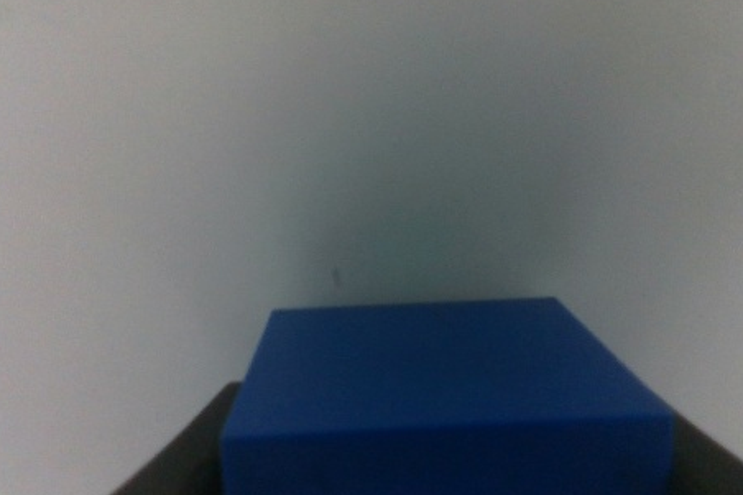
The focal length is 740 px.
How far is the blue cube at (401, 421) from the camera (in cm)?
9.5
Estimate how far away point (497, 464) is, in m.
0.093
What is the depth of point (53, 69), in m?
0.131
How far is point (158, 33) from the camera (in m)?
0.132
